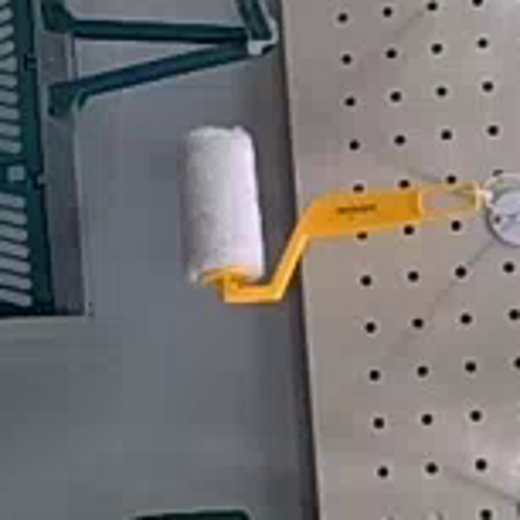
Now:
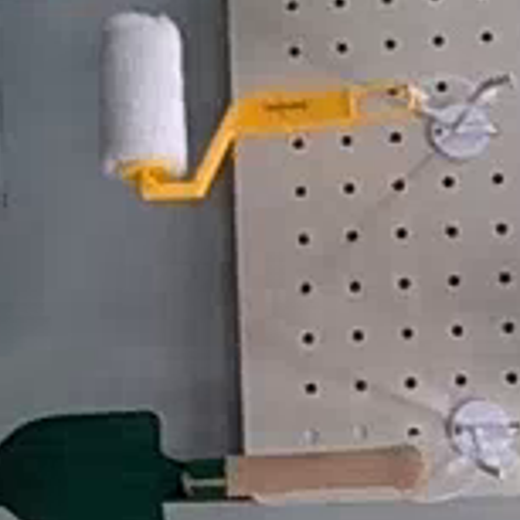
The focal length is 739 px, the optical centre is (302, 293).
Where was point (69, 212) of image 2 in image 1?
[140, 302]
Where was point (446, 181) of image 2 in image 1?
[507, 267]
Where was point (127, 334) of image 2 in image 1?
[200, 420]
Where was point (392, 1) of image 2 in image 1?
[446, 94]
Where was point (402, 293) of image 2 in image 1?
[469, 377]
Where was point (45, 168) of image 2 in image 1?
[116, 260]
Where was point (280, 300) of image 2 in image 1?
[350, 387]
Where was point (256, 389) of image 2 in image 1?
[330, 474]
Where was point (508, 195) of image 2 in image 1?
out of view
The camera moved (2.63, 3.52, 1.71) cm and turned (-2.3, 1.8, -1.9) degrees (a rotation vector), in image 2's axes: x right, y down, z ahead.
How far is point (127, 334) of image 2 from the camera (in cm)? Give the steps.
Match in image 1: (200, 420)
Lens distortion: small
With the camera's turn undone = (200, 420) rotated by (2.3, -1.8, 1.9) degrees = (173, 386)
Parallax in y = 386 − 334 = 52 px
Pixels from centre = 386 − 293 = 93 px
Depth = (focal length × move down − pixels from centre × move ahead) / parallax = (739 × 3.52 − 93 × 1.71) / 52 = (2601.28 − 159.03) / 52 = 2442.25 / 52 = 47.0 cm
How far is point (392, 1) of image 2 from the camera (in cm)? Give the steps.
Match in image 1: (446, 94)
Lens distortion: small
With the camera's turn undone = (446, 94) rotated by (2.3, -1.8, 1.9) degrees = (431, 68)
Parallax in y = 68 − 1 = 67 px
Pixels from centre = 68 − 293 = -225 px
Depth = (focal length × move down − pixels from centre × move ahead) / parallax = (739 × 3.52 − (-225) × 1.71) / 67 = (2601.28 − (-384.75)) / 67 = 2986.03 / 67 = 44.6 cm
